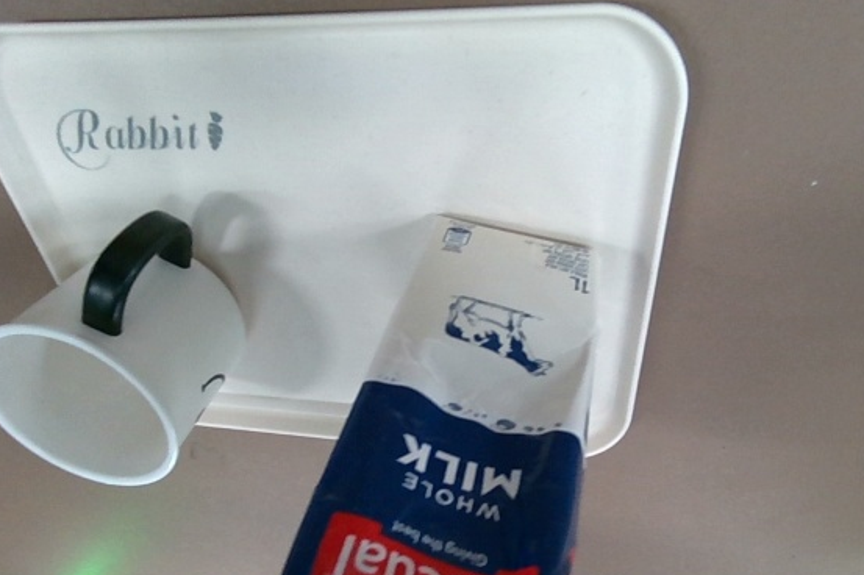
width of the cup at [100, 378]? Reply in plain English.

It measures about 121 mm.

